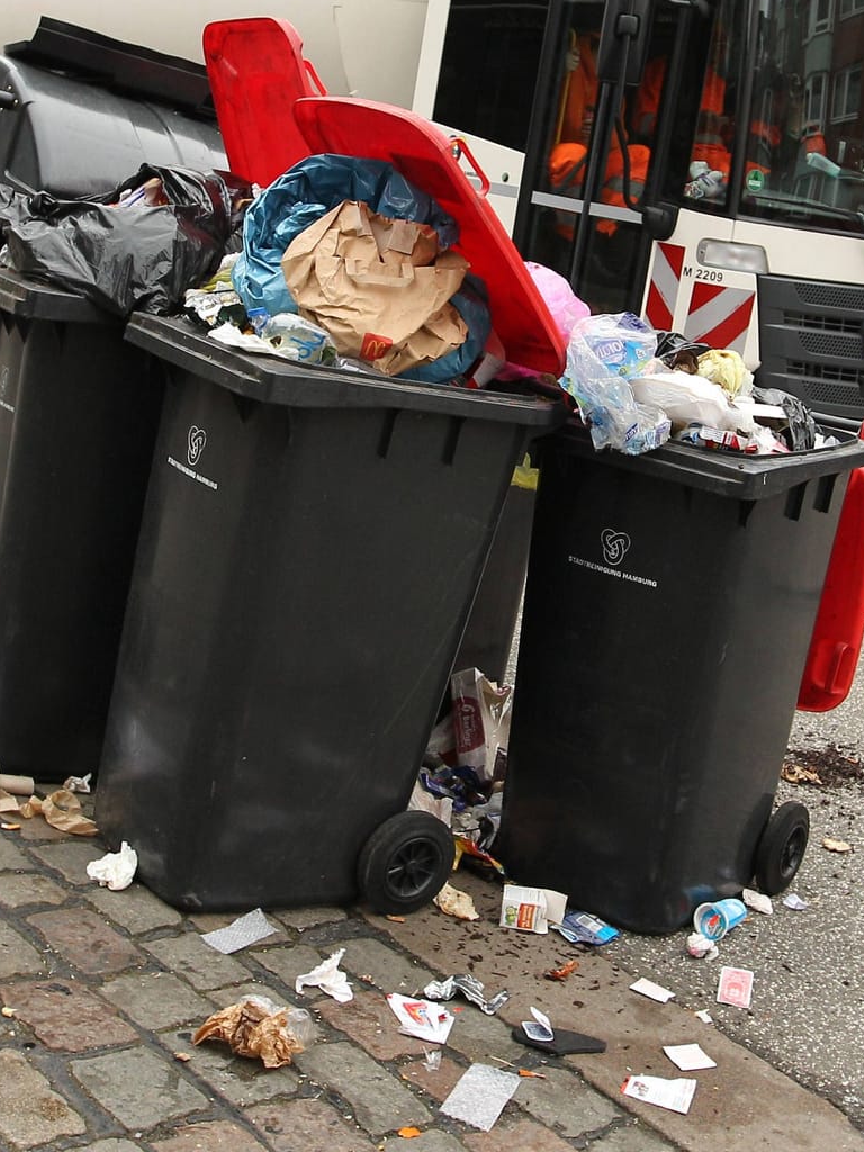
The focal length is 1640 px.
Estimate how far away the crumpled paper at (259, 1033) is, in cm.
288.5
